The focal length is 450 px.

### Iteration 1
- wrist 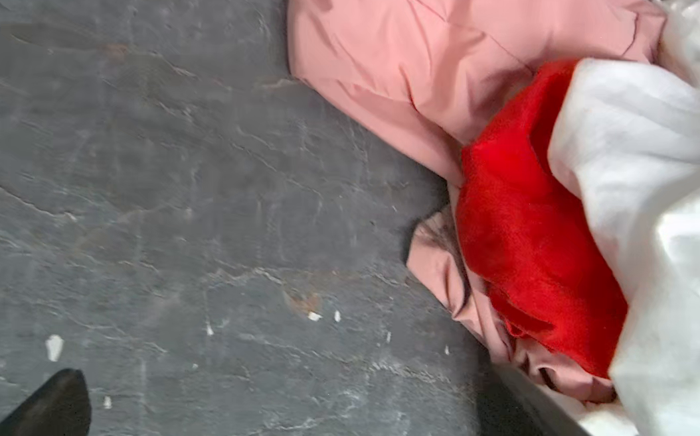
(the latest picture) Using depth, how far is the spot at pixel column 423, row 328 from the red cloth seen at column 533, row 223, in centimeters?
roughly 8.5 cm

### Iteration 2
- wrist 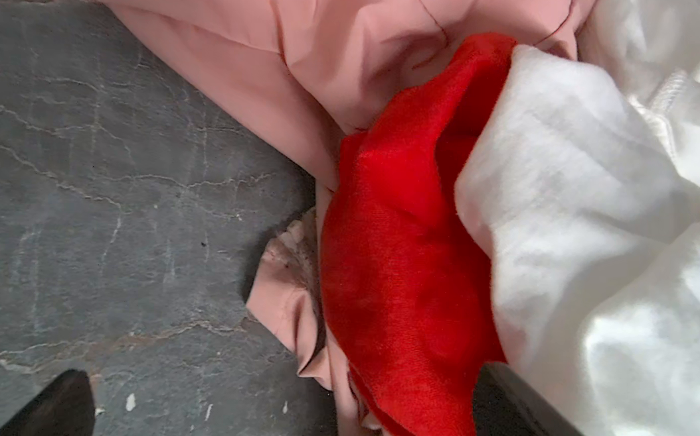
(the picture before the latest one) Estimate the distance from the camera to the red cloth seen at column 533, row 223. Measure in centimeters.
26.1 cm.
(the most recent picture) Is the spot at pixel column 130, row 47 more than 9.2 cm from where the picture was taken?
yes

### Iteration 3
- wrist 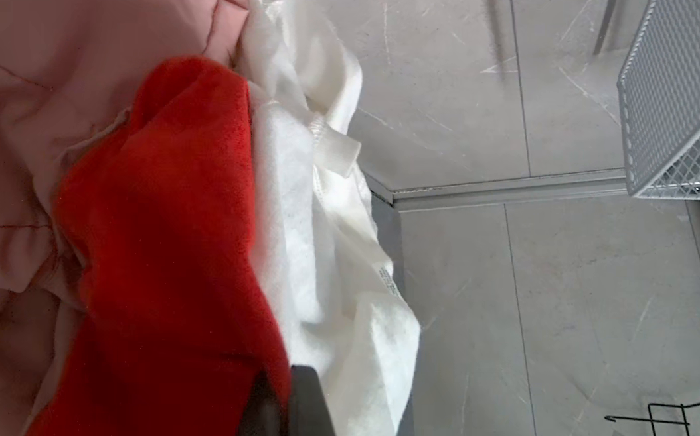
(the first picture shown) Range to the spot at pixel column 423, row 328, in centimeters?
About 28.8 cm.
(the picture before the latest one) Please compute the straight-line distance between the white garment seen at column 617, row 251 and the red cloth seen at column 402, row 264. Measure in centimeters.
Somewhere around 7.2 cm.
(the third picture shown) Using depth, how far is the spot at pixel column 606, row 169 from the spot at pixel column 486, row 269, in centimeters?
Straight line: 24.3 cm.
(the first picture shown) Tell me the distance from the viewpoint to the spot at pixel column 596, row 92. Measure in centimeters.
Approximately 25.9 cm.
